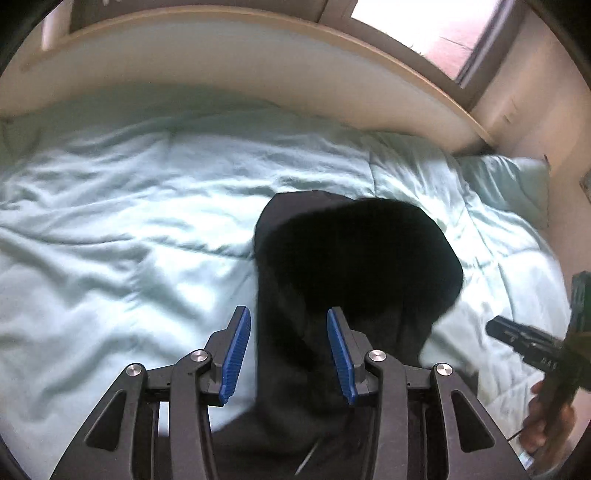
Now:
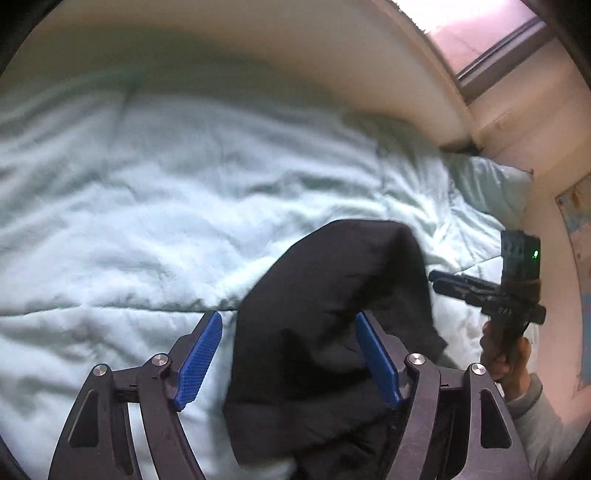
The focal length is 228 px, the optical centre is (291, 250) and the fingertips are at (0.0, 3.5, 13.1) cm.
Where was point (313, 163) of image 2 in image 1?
[301, 172]
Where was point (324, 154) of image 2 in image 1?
[312, 165]
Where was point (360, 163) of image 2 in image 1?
[350, 170]
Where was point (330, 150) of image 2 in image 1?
[319, 161]
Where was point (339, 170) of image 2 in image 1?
[326, 176]
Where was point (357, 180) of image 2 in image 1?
[345, 183]
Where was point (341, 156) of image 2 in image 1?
[329, 165]
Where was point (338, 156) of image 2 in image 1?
[327, 165]
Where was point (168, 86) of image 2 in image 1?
[198, 128]
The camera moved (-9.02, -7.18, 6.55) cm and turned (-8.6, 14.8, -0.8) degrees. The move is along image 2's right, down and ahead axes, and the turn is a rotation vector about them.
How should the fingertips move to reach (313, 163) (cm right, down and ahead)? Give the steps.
Same point in image 1: (301, 172)
Lens distortion: small
With the camera's turn undone = (301, 172) rotated by (8.6, -14.8, 0.8) degrees = (241, 129)
Disparity in x = 241 - 313 = -72 px
Pixels from centre = 241 - 291 = -50 px
Depth = (focal length × move right - pixels from centre × move ahead) / disparity = (228 × (-9.02) - (-50) × 6.55) / (-72) = (-2056.56 - (-327.5)) / (-72) = -1729.06 / (-72) = 24.0 cm
Right of the camera ≈ 2.4 cm
Down from the camera ≈ -9.8 cm
Offset = (right, down, depth) - fingertips = (2.4, -9.8, 24.0) - (0.0, 3.5, 13.1) = (2.4, -13.3, 10.9) cm
Would closing now pinch that exact spot? no
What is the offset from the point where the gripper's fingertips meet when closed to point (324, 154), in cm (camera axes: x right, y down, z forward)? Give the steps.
Same point in image 1: (312, 165)
Lens distortion: small
With the camera's turn undone = (312, 165) rotated by (8.6, -14.8, 0.8) degrees = (254, 122)
Disparity in x = 254 - 324 = -70 px
Pixels from centre = 254 - 291 = -37 px
Depth = (focal length × move right - pixels from centre × move ahead) / disparity = (228 × (-9.02) - (-37) × 6.55) / (-70) = (-2056.56 - (-242.35)) / (-70) = -1814.21 / (-70) = 25.9 cm
Right of the camera ≈ 4.0 cm
Down from the camera ≈ -11.9 cm
Offset = (right, down, depth) - fingertips = (4.0, -11.9, 25.9) - (0.0, 3.5, 13.1) = (4.0, -15.4, 12.8) cm
Would closing now pinch that exact spot? no
